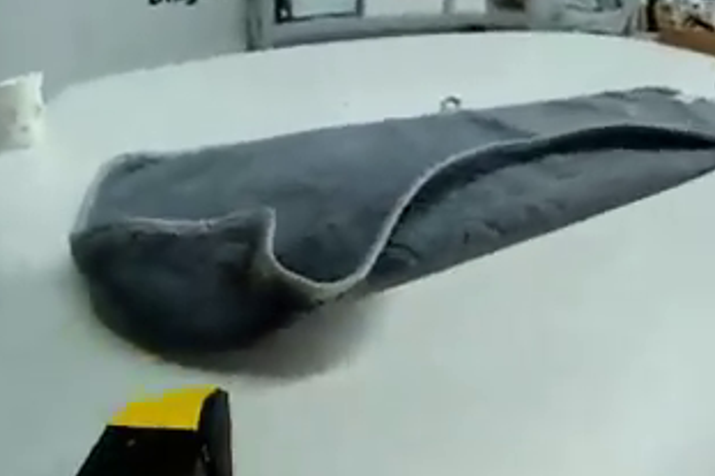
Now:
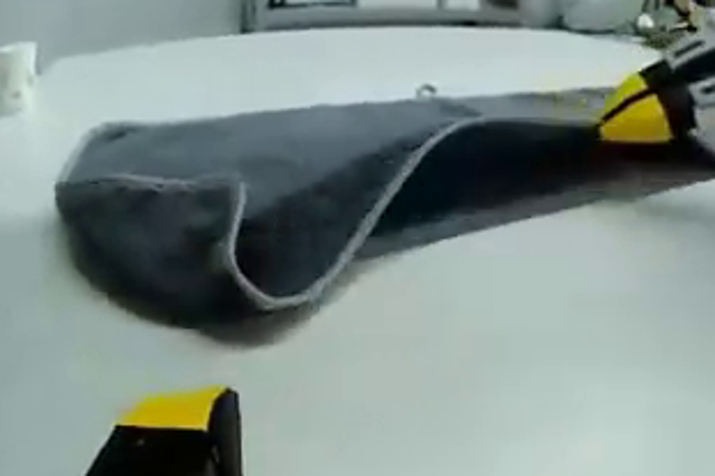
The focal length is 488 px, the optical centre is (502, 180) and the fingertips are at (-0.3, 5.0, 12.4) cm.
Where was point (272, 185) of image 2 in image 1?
[297, 216]
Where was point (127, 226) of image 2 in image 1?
[150, 268]
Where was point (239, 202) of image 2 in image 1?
[268, 234]
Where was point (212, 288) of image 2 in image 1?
[240, 327]
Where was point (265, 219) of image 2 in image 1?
[300, 256]
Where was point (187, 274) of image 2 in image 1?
[214, 314]
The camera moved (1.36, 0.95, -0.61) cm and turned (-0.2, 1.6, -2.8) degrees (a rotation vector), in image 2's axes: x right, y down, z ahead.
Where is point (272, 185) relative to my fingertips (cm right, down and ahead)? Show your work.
Same point in image 1: (297, 216)
Lens distortion: too large to triangulate
Estimated depth: about 28.1 cm
Right of the camera: about -14.4 cm
Down from the camera: about 0.3 cm
Offset = (right, down, depth) - fingertips = (-14.4, 0.3, 28.1) - (-0.3, 5.0, 12.4) = (-14.1, -4.7, 15.7) cm
Between the fingers? no
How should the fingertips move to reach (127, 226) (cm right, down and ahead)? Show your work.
Same point in image 1: (150, 268)
Lens distortion: too large to triangulate
Estimated depth: about 19.7 cm
Right of the camera: about -19.4 cm
Down from the camera: about 2.4 cm
Offset = (right, down, depth) - fingertips = (-19.4, 2.4, 19.7) - (-0.3, 5.0, 12.4) = (-19.1, -2.6, 7.3) cm
Between the fingers? no
